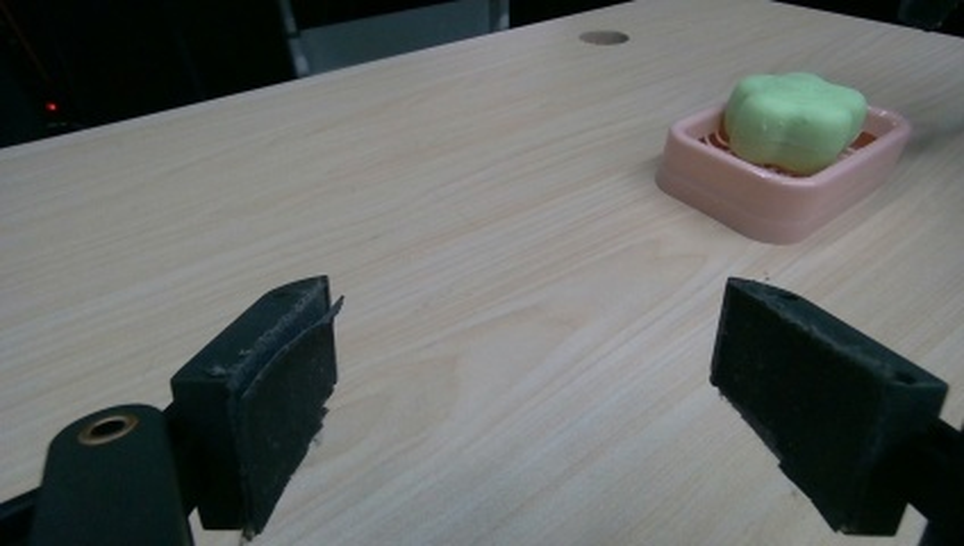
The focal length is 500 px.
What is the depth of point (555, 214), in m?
0.271
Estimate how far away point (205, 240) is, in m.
0.263
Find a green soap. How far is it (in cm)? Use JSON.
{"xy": [794, 117], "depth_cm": 24.6}
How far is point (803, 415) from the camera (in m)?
0.074
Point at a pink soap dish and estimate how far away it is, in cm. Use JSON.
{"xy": [774, 203], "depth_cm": 23.6}
